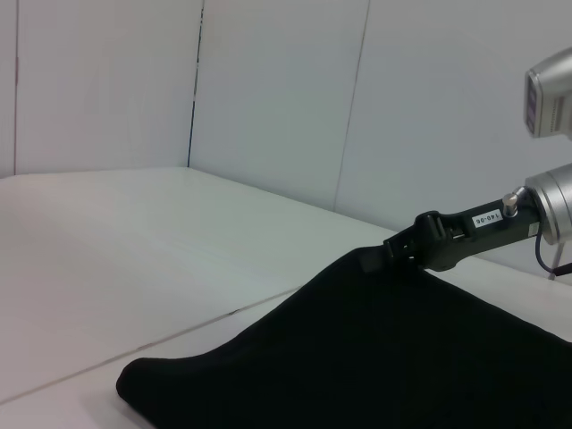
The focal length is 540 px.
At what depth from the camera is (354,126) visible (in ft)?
3.15

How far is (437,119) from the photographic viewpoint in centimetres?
87.5

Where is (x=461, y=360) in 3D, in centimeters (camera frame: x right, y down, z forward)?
(14.4, 11.3, 43.4)

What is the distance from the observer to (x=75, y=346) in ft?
1.44

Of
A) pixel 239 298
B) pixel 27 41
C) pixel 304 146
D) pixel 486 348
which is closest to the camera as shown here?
pixel 486 348

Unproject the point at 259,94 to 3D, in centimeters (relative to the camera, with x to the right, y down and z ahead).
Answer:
(-4.0, -24.3, 106.8)

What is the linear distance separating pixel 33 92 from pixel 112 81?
0.15 meters

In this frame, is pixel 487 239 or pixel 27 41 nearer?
pixel 487 239

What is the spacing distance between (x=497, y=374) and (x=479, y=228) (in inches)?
4.83

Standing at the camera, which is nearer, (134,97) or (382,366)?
(382,366)

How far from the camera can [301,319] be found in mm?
451

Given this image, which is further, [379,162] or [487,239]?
[379,162]

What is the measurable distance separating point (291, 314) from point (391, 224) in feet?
1.73

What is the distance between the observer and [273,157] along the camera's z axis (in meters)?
1.07

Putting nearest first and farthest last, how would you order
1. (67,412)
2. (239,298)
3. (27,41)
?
(67,412)
(239,298)
(27,41)

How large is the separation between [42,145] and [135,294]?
518mm

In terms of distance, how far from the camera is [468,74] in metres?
0.84

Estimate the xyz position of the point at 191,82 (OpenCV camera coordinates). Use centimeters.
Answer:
(-18.5, -28.4, 114.5)

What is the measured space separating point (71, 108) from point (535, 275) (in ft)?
2.65

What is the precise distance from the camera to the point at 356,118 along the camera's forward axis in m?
0.96

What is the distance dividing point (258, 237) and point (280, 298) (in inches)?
8.31

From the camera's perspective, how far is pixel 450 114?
86.2 centimetres

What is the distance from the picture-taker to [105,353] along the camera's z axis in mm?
434
